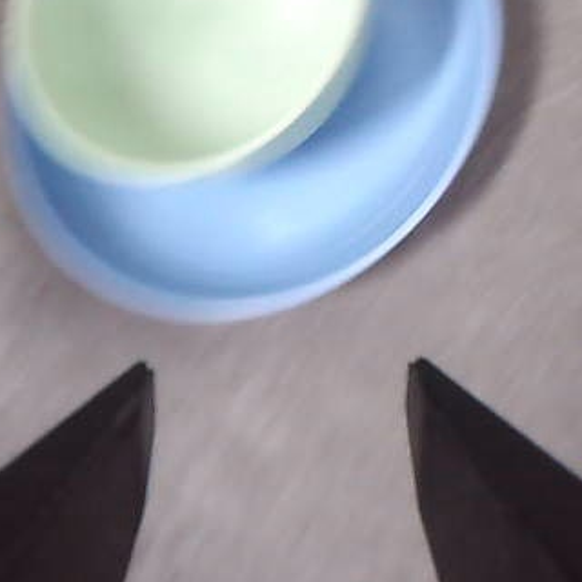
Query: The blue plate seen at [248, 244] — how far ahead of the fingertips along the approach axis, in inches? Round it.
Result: 7 in
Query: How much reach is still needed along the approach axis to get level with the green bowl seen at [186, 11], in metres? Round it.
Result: 0.24 m
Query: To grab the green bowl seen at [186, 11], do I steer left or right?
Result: left
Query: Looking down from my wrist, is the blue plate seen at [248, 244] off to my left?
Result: yes
